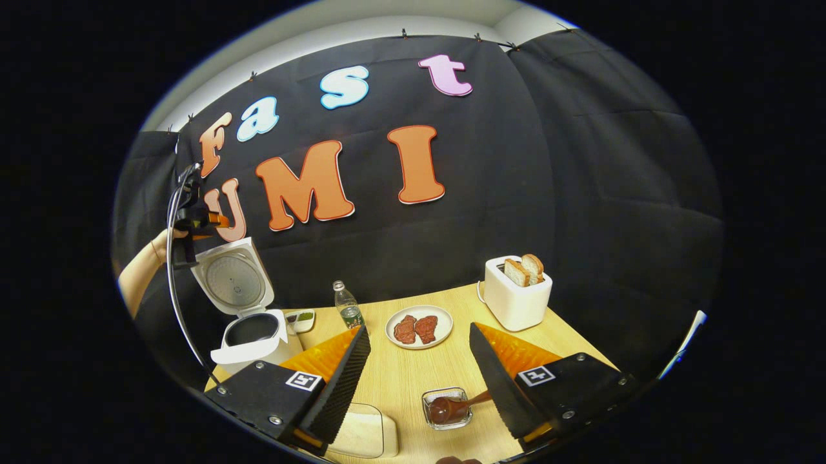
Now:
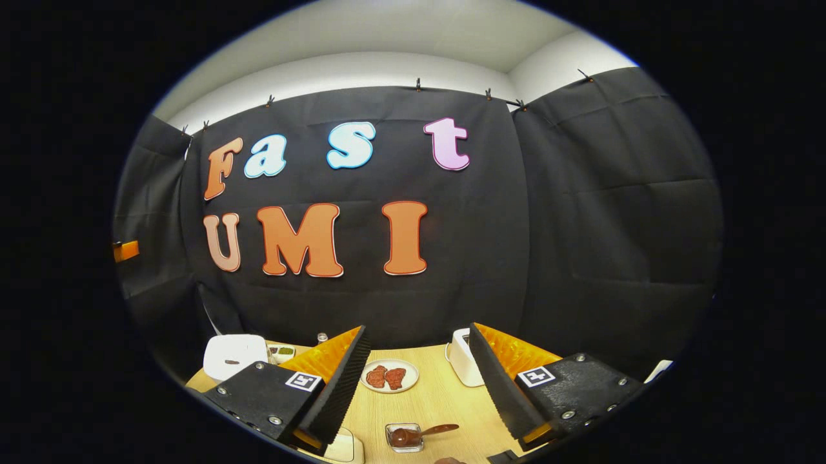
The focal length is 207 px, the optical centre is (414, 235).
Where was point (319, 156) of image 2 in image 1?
[313, 103]
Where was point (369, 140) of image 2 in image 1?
[363, 79]
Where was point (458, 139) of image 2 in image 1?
[456, 70]
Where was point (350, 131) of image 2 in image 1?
[341, 75]
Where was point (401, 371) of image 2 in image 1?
[432, 319]
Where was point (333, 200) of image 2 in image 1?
[334, 137]
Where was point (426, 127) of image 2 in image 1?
[420, 63]
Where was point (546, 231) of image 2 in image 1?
[565, 153]
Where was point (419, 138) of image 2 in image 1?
[415, 71]
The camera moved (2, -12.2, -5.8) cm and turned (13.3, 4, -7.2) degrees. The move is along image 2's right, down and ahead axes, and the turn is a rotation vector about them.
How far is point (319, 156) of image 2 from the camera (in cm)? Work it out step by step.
Same point in image 1: (313, 103)
Lens distortion: too large to triangulate
Depth by eye: about 67.0 cm
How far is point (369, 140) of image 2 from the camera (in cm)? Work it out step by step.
Same point in image 1: (363, 79)
Lens distortion: too large to triangulate
Depth by eye: about 69.7 cm
